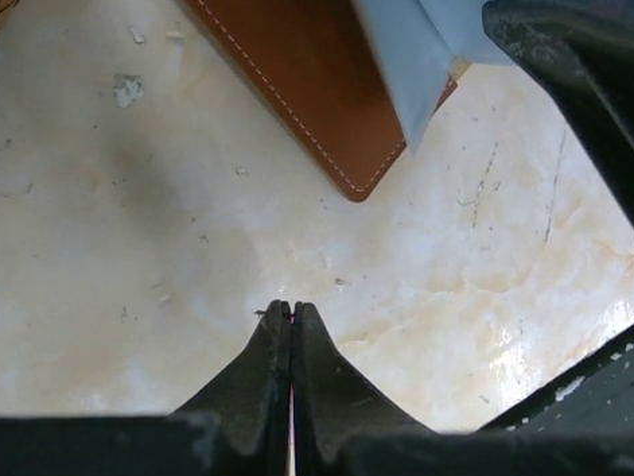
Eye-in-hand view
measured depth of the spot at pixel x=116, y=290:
160 millimeters
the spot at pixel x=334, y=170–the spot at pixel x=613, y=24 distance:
95 millimeters
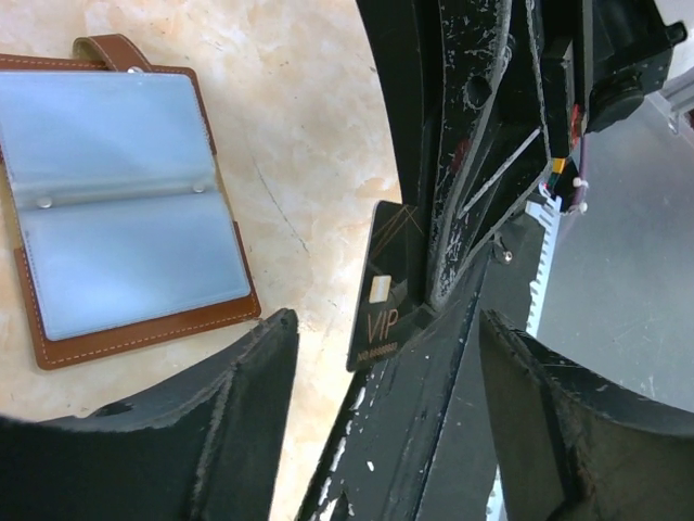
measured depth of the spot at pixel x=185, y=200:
263 millimeters
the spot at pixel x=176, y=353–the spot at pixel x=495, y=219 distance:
172 millimeters
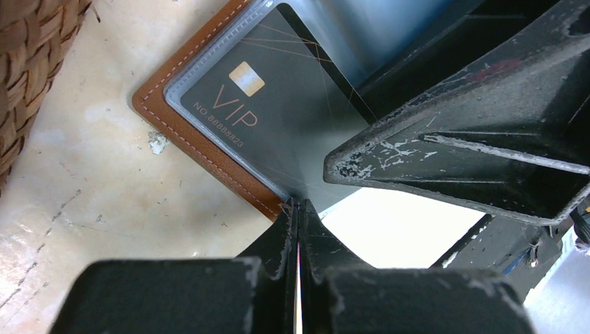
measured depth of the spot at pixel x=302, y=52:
111 millimeters
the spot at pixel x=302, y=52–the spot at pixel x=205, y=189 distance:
70 millimeters
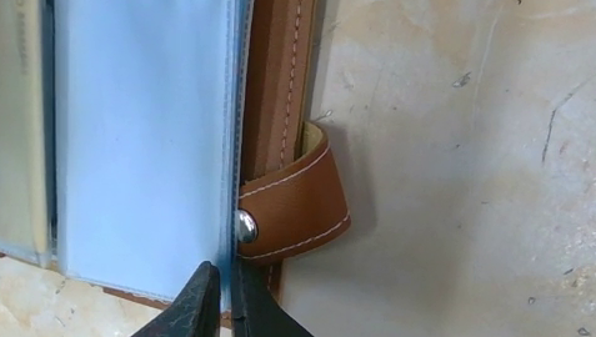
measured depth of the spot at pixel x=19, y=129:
156 millimeters
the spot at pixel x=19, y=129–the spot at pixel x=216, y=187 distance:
67 millimeters
